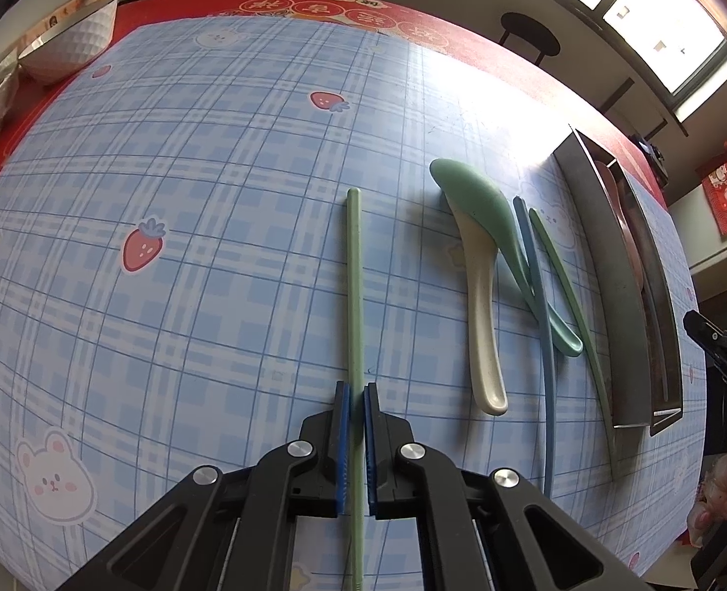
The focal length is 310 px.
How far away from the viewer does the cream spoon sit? 15.1 centimetres
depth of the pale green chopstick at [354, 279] 14.3 centimetres
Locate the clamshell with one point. not found
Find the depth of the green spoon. 15.6 centimetres
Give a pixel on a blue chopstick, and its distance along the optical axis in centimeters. [544, 338], 15.5 centimetres
